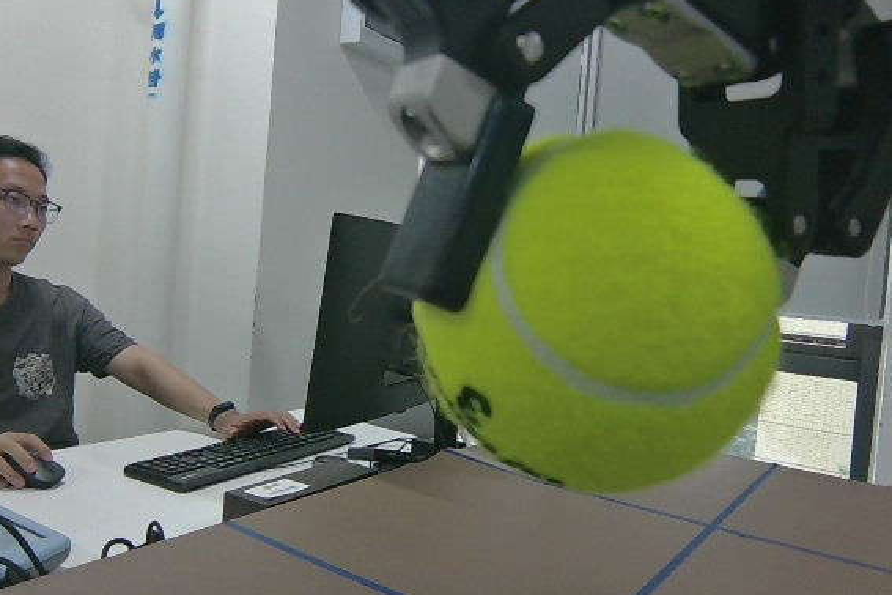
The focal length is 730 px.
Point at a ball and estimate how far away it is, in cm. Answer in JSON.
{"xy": [608, 354], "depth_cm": 11.0}
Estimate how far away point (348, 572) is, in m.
0.67
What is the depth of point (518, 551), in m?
0.75
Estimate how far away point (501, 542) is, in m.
0.77
